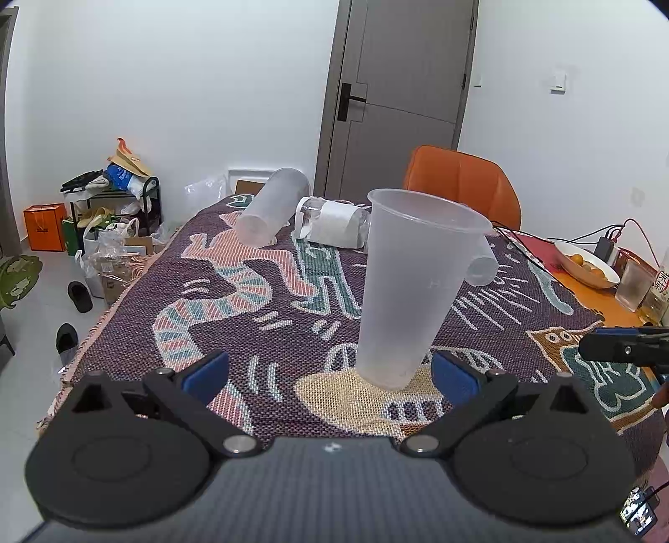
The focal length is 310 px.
- need distance the tall frosted plastic cup seen at column 406, row 284 to the orange chair seen at column 464, row 184
Roughly is fine. Reply in plain English.
- Estimated: 922 millimeters.
- need distance the point at column 325, row 303 to the patterned tablecloth seen at column 268, row 301
Roughly is fine. Reply in plain English.
- Estimated: 63 millimeters.
- need distance the point at column 82, row 249 to the point at column 315, row 180
Roughly is fine. Reply in plain English.
- Estimated: 1544 millimeters.
- need distance the point at column 422, row 75 to the point at column 134, row 178
Roughly is fine. Reply in plain English.
- Estimated: 1764 millimeters.
- need distance the point at column 424, row 48 to the point at column 373, row 356
Roughly is fine. Reply in plain English.
- Estimated: 1904 millimeters.
- What's the front-to-back distance from the tall frosted plastic cup seen at column 406, row 284 to the point at column 422, row 75, relative to the camera? Roughly is fine. Reply in plain English.
- Depth difference is 1294 millimeters.
- From where this photo was taken, how far away is the patterned tablecloth seen at column 268, row 301? Roughly is fine. Reply in plain English.
- Roughly 326 millimeters from the viewpoint.
- Which has the lower depth value, the orange chair seen at column 464, row 184 or the point at column 424, row 48? Reply in plain English.
- The closer one is the orange chair seen at column 464, row 184.
